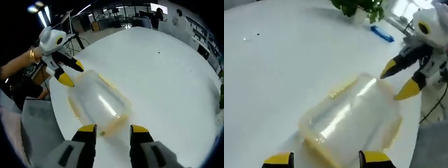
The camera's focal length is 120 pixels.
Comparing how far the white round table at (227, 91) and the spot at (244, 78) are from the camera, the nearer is the white round table at (227, 91).
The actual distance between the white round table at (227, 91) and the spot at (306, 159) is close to 203 mm.
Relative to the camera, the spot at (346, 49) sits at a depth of 407 mm.
